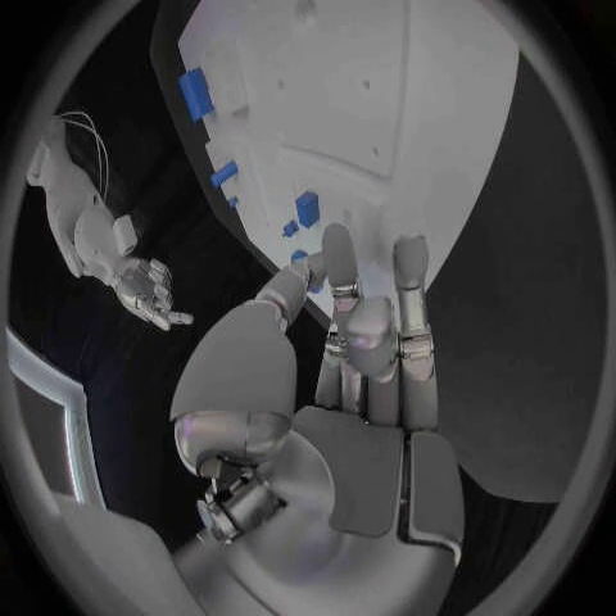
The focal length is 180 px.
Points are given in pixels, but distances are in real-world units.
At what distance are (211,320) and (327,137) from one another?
794mm

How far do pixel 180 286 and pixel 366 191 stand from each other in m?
1.056

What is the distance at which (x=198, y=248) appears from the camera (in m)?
0.923

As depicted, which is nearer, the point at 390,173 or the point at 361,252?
the point at 390,173

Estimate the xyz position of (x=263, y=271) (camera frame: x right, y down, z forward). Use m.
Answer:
(-0.225, -0.134, 0.796)

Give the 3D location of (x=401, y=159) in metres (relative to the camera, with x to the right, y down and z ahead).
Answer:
(0.053, -0.070, 0.082)

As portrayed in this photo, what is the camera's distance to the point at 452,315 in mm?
130

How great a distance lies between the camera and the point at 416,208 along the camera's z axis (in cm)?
9.5

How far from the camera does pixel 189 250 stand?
0.927m

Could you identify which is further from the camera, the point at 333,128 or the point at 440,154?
the point at 333,128

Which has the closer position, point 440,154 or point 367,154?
point 440,154

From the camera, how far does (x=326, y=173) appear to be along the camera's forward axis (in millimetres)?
125

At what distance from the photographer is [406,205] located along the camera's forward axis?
0.327 ft

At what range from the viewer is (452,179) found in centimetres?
6.7

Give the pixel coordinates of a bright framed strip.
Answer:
(82, 444)

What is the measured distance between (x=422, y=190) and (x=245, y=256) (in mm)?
875

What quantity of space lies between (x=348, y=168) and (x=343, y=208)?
0.096 feet

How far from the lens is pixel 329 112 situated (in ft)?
0.283
